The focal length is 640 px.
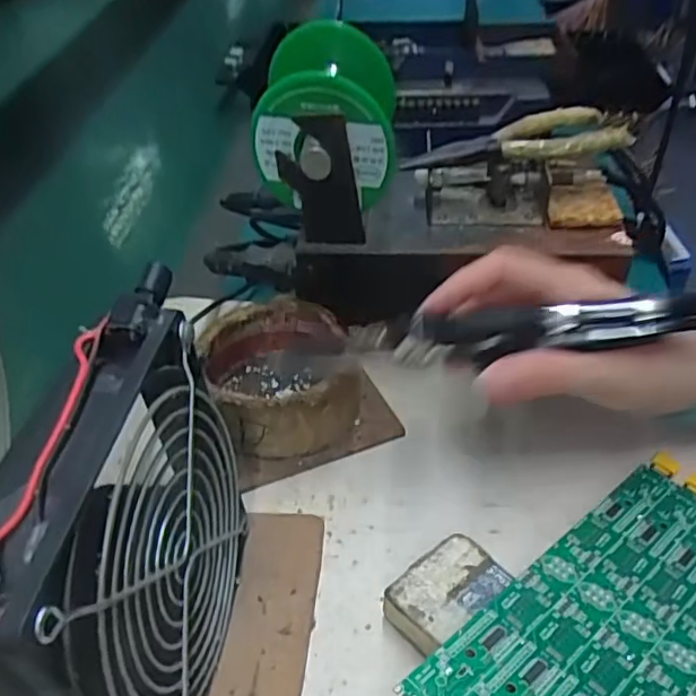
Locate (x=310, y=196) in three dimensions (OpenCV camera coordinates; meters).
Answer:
(-0.015, -0.070, 0.340)

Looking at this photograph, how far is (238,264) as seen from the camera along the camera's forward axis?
380 millimetres

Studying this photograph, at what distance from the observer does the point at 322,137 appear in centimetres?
32.2

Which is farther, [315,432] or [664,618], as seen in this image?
[315,432]

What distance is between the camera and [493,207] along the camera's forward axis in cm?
38.0

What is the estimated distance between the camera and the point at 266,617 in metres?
0.26

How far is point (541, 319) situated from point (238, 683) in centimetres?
19.7

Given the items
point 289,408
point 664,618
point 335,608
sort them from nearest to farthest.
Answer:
1. point 664,618
2. point 335,608
3. point 289,408

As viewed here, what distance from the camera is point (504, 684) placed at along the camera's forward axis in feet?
0.66

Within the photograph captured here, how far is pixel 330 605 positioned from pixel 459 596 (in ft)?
0.19

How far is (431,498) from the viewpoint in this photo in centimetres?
30.3

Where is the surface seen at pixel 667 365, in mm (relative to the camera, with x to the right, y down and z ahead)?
(145, 9, 277)

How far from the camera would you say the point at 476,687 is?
0.20 meters

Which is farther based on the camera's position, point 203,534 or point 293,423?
point 293,423

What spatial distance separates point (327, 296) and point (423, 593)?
0.596 ft

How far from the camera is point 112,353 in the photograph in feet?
0.71

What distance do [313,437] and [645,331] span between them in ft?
0.54

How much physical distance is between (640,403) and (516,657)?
0.14 m

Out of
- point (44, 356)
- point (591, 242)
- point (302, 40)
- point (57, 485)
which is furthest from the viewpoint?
point (44, 356)

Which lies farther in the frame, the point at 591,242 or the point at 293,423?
the point at 591,242

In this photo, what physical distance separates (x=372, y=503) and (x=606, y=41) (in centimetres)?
67.0

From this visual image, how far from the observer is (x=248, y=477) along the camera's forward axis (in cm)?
32.1

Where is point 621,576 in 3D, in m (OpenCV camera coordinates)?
(0.115, 0.096, 0.242)
